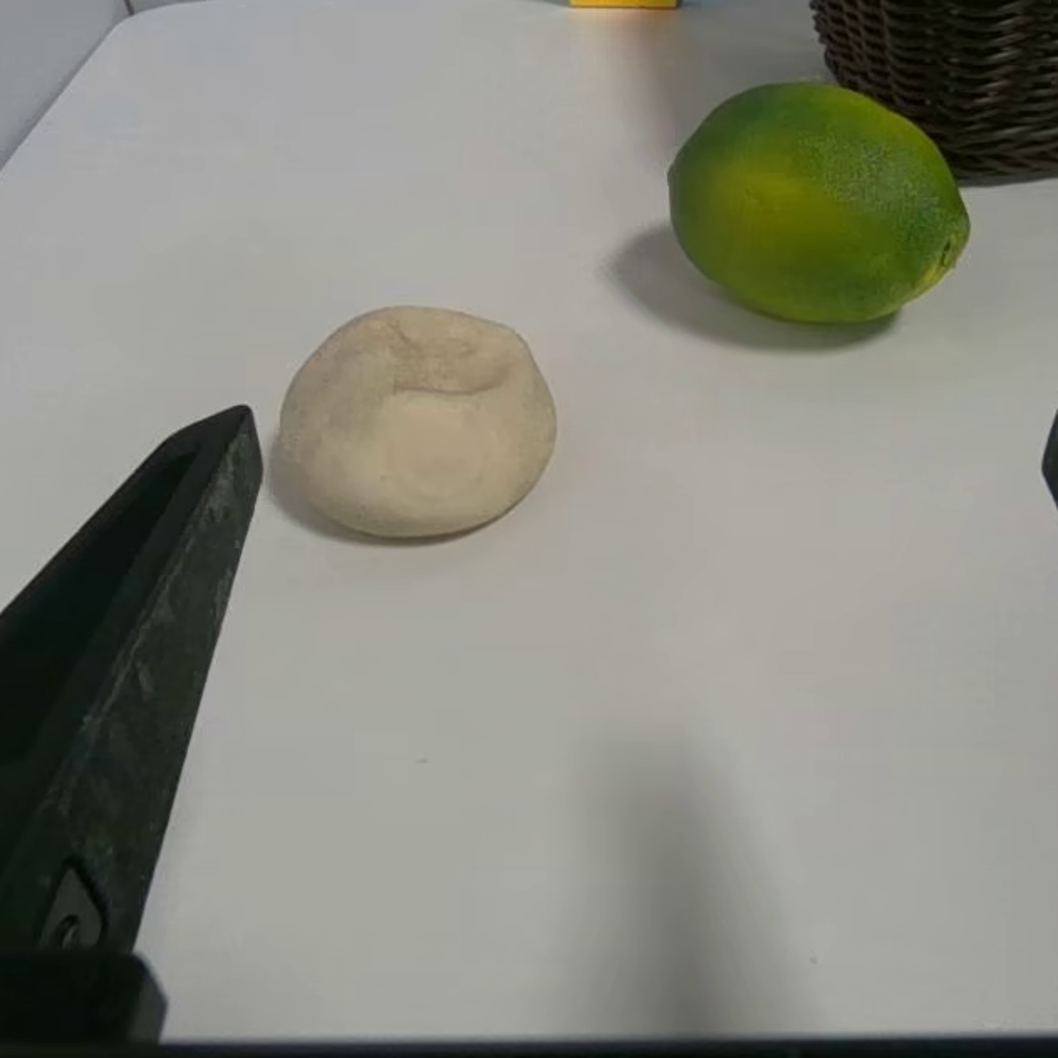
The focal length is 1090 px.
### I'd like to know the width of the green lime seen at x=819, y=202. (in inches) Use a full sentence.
The true width of the green lime seen at x=819, y=202 is 3 in.

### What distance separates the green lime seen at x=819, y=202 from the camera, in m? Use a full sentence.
In this image, the depth of the green lime seen at x=819, y=202 is roughly 0.27 m.

